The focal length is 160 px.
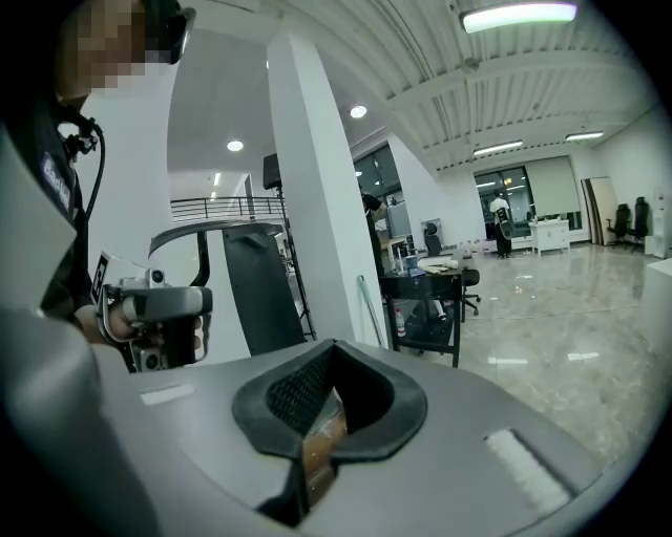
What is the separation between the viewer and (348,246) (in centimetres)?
48.2

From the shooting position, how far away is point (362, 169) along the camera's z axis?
20.446ft

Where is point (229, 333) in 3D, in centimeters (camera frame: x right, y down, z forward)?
(-43.4, 29.3, 54.7)

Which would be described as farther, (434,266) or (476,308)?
(476,308)

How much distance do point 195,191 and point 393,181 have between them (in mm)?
7524

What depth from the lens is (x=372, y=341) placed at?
1.729 feet

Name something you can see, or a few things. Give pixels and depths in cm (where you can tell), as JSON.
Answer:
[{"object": "black table", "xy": [426, 299]}, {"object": "pillar", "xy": [314, 211], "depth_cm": 51.2}, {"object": "handle", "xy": [366, 304], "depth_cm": 52.0}]

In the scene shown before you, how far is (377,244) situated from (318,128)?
1.577 meters

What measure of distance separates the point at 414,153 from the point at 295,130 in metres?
3.244

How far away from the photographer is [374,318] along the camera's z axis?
54.1 cm

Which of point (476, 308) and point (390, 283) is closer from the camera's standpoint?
point (390, 283)

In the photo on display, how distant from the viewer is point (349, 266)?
48.2 cm

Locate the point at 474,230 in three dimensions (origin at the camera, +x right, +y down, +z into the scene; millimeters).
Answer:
(3905, -887, 3603)

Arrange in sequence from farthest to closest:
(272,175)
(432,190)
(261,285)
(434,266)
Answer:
(432,190) > (272,175) > (434,266) > (261,285)

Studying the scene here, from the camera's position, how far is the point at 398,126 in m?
1.850

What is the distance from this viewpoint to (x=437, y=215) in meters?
4.361

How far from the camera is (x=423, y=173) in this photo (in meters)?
4.283

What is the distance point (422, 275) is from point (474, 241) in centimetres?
451.6
